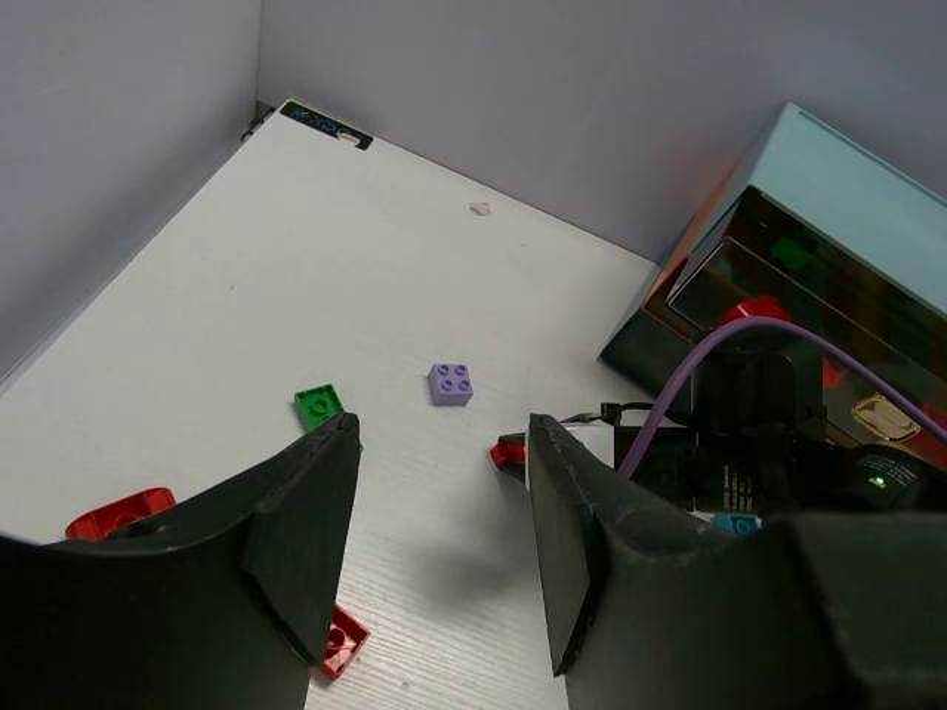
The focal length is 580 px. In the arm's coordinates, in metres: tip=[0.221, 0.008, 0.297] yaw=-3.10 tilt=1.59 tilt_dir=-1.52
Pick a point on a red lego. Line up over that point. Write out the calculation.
Red lego: at (145, 502)
Spot straight below the gripper: (286, 669)
Error right in the image ≈ -0.109 m
Error up in the image ≈ 0.083 m
Image right, in the arm's axes = (cos(yaw), sin(yaw)) = (cos(-3.10), sin(-3.10)) = (-0.999, -0.042)
Image up, in the arm's axes = (-sin(yaw), cos(yaw)) = (0.042, -0.999)
Move = error right × image right + error up × image up = -0.109 × (-0.999, -0.042) + 0.083 × (0.042, -0.999) = (0.112, -0.078) m
Goal = tip + move = (0.221, 0.008) + (0.112, -0.078) = (0.333, -0.070) m
Length of the move = √(0.112² + (-0.078)²) = 0.136 m
Lined up already (within 0.02 m)? 0.136 ≥ 0.02, so no
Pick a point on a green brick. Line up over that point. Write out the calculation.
Green brick: at (317, 406)
Spot straight below the gripper: (286, 669)
Error right in the image ≈ -0.014 m (as if seen from straight overhead; perspective puts the point's pixel right of the landing spot)
Error up in the image ≈ 0.188 m
Image right, in the arm's axes = (cos(yaw), sin(yaw)) = (cos(-3.10), sin(-3.10)) = (-0.999, -0.042)
Image up, in the arm's axes = (-sin(yaw), cos(yaw)) = (0.042, -0.999)
Move = error right × image right + error up × image up = -0.014 × (-0.999, -0.042) + 0.188 × (0.042, -0.999) = (0.022, -0.187) m
Goal = tip + move = (0.221, 0.008) + (0.022, -0.187) = (0.243, -0.179) m
Length of the move = √(0.022² + (-0.187)²) = 0.188 m
Lined up already (within 0.02 m)? 0.188 ≥ 0.02, so no
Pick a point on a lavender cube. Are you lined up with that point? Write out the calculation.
Lavender cube: at (452, 391)
Spot straight below the gripper: (286, 669)
Error right in the image ≈ 0.093 m
Error up in the image ≈ 0.222 m
Image right, in the arm's axes = (cos(yaw), sin(yaw)) = (cos(-3.10), sin(-3.10)) = (-0.999, -0.042)
Image up, in the arm's axes = (-sin(yaw), cos(yaw)) = (0.042, -0.999)
Move = error right × image right + error up × image up = 0.093 × (-0.999, -0.042) + 0.222 × (0.042, -0.999) = (-0.084, -0.226) m
Goal = tip + move = (0.221, 0.008) + (-0.084, -0.226) = (0.137, -0.218) m
Length of the move = √((-0.084)² + (-0.226)²) = 0.241 m
Lined up (within 0.02 m)? 0.241 ≥ 0.02, so no
